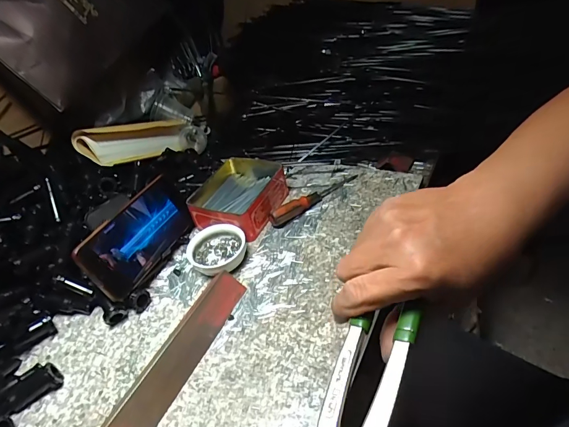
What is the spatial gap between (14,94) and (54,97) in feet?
0.328

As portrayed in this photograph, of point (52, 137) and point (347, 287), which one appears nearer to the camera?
point (347, 287)

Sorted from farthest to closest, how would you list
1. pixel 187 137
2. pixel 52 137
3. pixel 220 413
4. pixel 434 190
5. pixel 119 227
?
pixel 187 137 → pixel 52 137 → pixel 119 227 → pixel 220 413 → pixel 434 190

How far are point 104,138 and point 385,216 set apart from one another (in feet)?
1.644

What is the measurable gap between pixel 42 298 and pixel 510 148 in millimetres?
515

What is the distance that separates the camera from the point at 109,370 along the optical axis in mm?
388

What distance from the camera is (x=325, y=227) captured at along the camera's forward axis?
49.3cm

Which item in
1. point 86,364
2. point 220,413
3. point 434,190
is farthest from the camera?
point 86,364

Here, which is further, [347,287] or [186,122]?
[186,122]

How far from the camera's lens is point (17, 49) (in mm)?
511

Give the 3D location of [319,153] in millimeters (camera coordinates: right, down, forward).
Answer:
(57, -97, 613)

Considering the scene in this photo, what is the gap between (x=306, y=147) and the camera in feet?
2.042

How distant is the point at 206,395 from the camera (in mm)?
348

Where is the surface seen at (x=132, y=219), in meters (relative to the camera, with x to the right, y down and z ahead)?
(-0.186, 0.008, 0.460)

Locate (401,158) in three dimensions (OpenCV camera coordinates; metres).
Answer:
(0.182, -0.085, 0.584)

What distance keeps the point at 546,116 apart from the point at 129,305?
44.8cm

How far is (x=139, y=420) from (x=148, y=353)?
76mm

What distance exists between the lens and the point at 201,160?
2.105ft

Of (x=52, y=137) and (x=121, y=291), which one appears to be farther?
(x=52, y=137)

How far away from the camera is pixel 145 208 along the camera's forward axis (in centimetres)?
47.6

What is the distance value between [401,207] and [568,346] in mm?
1205

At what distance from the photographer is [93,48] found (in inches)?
23.45

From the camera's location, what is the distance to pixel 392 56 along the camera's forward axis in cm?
61.9
